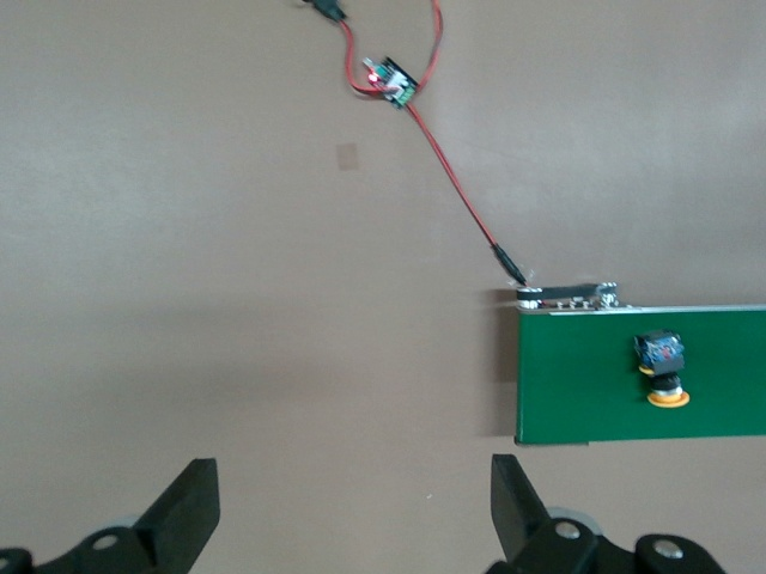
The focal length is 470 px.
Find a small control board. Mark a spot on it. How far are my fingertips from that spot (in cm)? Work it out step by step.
Where the fingertips would meet: at (357, 467), depth ≈ 16.4 cm
Small control board: at (397, 86), depth ≈ 51.8 cm
Forward = object depth − fingertip depth = 51.8 − 16.4 = 35.4 cm
Right of the fingertips ≈ 2.3 cm
Down from the fingertips ≈ -29.3 cm
Total distance = √(forward² + right² + down²) = √(35.4² + 2.3² + (-29.3)²) = 46.0 cm
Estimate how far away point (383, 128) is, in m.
0.53
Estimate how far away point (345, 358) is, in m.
0.57
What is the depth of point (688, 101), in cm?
53.8
